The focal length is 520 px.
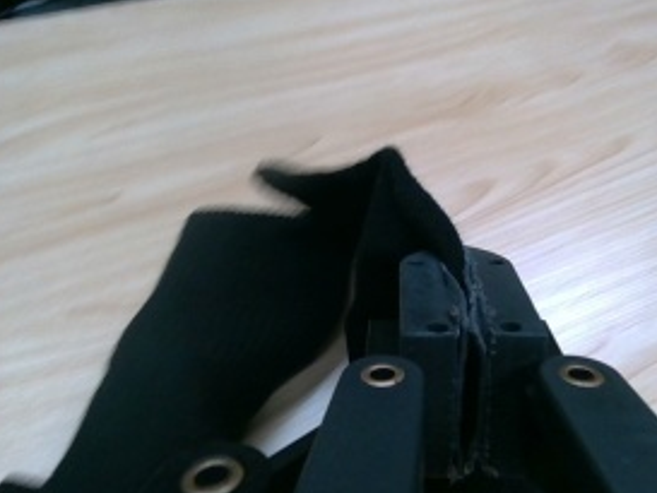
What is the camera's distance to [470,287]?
9.7 cm

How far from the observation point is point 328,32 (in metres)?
0.34

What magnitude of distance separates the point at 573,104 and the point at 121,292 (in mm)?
250

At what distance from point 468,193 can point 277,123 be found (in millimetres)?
109

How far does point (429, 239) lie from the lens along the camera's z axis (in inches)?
4.75

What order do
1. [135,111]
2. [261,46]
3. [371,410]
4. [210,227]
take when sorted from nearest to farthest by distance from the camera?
[371,410]
[210,227]
[135,111]
[261,46]

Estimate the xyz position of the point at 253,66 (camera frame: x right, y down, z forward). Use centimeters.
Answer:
(-4.2, -10.6, 31.9)

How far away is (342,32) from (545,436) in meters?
0.32

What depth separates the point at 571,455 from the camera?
0.06m

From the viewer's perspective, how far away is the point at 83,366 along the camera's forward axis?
20.6cm

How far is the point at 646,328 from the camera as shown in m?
0.20

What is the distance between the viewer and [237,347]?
7.57 inches

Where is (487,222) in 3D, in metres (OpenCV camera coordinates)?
(0.074, -0.011, 0.235)

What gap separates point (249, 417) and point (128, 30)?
27.2 centimetres

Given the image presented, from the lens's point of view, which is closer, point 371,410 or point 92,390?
point 371,410

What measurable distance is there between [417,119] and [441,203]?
0.205ft

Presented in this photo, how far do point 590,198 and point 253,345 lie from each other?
170 millimetres

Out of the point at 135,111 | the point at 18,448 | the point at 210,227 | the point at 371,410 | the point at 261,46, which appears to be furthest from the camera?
the point at 261,46

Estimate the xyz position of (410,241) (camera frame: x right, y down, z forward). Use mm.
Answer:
(20, -1, 128)

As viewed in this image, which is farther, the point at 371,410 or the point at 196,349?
the point at 196,349

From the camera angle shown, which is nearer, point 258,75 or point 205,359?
point 205,359

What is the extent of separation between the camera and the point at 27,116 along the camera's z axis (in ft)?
0.99

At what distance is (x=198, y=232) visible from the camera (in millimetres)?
230
